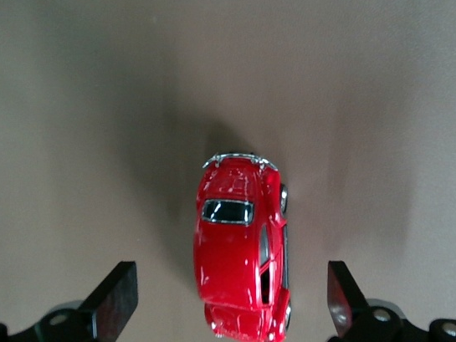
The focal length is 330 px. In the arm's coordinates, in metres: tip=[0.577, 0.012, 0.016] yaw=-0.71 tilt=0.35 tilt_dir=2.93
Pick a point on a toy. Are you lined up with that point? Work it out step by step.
Toy: at (240, 258)
Spot straight below the gripper: (233, 267)
Offset right in the image ≈ 0.009 m
Offset up in the image ≈ 0.014 m
Image right, in the arm's axes = (cos(yaw), sin(yaw)) = (cos(-0.71), sin(-0.71)) = (0.758, -0.652)
Image up, in the arm's axes = (-sin(yaw), cos(yaw)) = (0.652, 0.758)
Move = offset right * image right + offset up * image up = 0.009 * (0.758, -0.652) + 0.014 * (0.652, 0.758) = (0.016, 0.005) m
Target = tip + move = (0.577, 0.012) + (0.016, 0.005) = (0.593, 0.017) m
Distance to move = sqrt(0.016^2 + 0.005^2) = 0.017 m
Lined up (within 0.02 m)? 0.017 < 0.02, so yes
